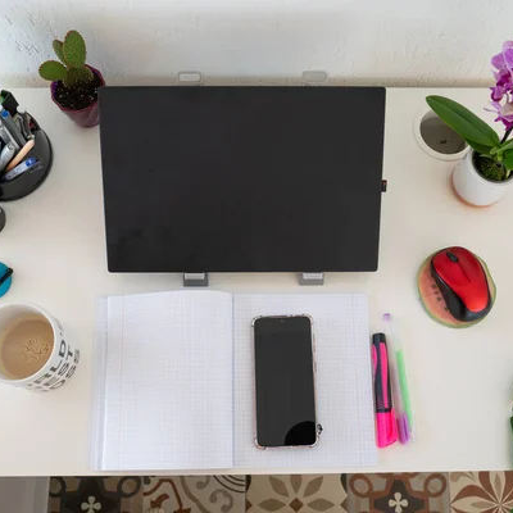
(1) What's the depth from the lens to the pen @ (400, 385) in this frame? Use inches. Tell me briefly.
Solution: That's 35.9 inches.
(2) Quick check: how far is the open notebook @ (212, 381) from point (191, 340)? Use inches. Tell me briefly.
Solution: My estimate is 2.1 inches.
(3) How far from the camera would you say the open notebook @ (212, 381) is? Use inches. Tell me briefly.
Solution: Its depth is about 35.6 inches.
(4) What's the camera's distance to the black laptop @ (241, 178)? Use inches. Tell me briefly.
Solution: Depth: 36.4 inches.
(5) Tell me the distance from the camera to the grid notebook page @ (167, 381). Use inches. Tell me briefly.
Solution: It's 35.5 inches away.
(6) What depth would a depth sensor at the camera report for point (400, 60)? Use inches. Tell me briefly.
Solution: Looks like 39.8 inches.
